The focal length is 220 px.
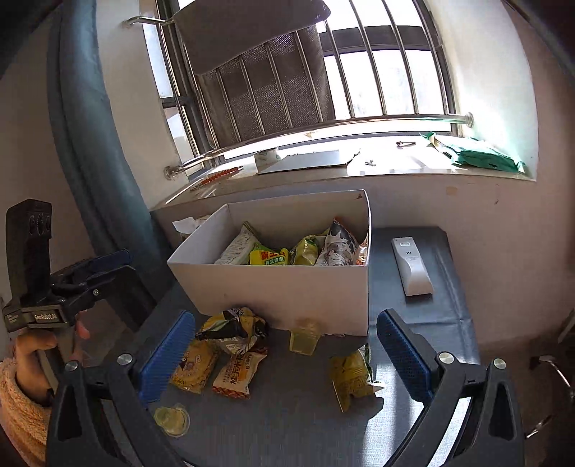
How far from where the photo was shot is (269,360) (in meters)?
0.264

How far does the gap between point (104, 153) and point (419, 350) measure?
79.8 cm

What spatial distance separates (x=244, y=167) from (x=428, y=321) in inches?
31.08

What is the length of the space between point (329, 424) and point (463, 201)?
0.477 meters

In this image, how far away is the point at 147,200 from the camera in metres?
0.732

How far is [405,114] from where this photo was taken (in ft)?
2.003

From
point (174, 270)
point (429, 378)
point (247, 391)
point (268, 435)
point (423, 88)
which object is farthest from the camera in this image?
point (423, 88)

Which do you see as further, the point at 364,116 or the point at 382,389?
the point at 364,116

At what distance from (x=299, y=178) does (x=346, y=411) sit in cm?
45.9

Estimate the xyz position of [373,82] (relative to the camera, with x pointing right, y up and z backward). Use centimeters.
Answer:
(32.9, 60.8, -58.9)

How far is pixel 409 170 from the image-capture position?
39.2cm

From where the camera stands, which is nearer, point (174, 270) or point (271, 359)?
point (271, 359)

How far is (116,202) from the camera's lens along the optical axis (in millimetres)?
545

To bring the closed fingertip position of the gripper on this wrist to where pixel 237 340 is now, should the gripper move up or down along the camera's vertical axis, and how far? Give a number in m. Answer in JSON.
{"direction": "down", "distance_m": 0.067}

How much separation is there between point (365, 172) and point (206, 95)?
34.07 inches

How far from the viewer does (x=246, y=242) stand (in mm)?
422

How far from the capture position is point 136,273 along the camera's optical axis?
15.1cm

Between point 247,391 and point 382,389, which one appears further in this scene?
point 247,391

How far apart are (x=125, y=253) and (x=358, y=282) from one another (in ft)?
0.892

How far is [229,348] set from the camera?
24.5cm

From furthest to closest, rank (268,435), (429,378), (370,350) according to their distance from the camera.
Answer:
(370,350)
(268,435)
(429,378)

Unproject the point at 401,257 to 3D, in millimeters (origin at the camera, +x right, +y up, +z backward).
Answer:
(197, -16, -333)

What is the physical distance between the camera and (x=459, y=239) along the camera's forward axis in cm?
39.6

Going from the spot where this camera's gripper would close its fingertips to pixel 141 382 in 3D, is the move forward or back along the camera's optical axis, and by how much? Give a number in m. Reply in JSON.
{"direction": "back", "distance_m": 0.074}

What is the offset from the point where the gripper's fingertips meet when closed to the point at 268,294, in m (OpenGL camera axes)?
(-0.019, -0.019, -0.130)

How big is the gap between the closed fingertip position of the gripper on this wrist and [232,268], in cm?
13.7

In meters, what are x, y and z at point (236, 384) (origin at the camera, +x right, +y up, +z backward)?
(-0.056, -0.163, -0.224)
